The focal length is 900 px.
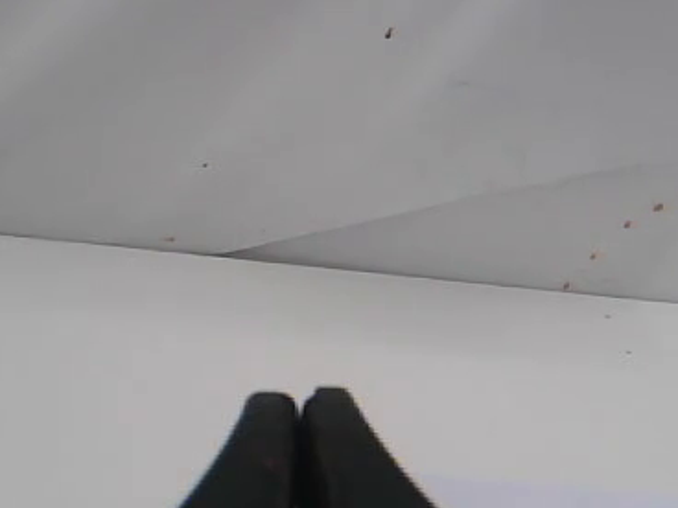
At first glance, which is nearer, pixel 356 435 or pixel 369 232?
pixel 356 435

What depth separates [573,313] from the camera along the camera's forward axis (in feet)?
2.35

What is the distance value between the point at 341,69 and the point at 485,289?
218 mm

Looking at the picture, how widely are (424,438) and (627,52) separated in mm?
310

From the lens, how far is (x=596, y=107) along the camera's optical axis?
66.8cm

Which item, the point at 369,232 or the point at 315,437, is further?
the point at 369,232

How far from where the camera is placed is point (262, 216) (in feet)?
2.29

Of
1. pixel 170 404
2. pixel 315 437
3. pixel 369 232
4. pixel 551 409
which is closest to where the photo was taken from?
pixel 315 437

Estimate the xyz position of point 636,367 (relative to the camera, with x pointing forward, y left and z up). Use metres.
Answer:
(0.657, -0.210, -0.080)

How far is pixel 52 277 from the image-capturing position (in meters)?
0.64

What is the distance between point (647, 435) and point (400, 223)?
0.782 ft

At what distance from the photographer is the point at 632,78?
2.153ft

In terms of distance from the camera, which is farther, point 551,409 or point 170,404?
point 551,409

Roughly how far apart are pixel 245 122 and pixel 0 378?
25.0cm

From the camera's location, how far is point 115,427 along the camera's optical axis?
49.7cm

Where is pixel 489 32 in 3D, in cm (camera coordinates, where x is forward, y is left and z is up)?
(62.8, -10.2, 15.2)

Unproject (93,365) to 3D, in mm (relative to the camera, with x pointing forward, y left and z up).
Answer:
(545, 150, -68)

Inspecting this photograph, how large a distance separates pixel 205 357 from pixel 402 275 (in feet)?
0.72

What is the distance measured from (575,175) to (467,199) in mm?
82

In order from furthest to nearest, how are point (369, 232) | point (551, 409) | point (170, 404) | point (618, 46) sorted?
point (369, 232) > point (618, 46) > point (551, 409) > point (170, 404)

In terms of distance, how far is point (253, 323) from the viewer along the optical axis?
0.62m

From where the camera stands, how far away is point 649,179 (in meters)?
0.71

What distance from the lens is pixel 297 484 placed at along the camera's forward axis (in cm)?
9.4
